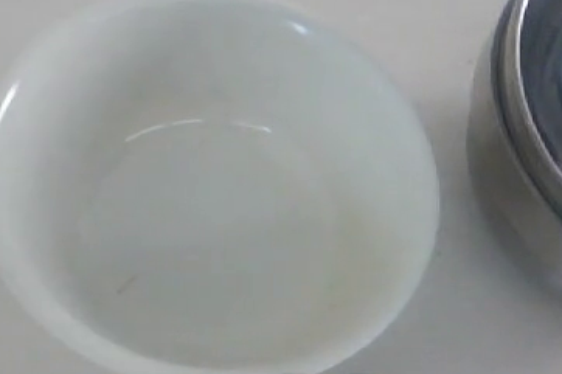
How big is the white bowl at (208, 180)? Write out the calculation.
True span ≈ 12.5 cm
Edge pixels: (1, 90), (410, 294)
Span in the image = √((410 − 1)² + (294 − 90)²) = 457 px
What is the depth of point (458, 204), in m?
0.29
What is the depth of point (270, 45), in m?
0.25
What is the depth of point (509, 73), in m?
0.23
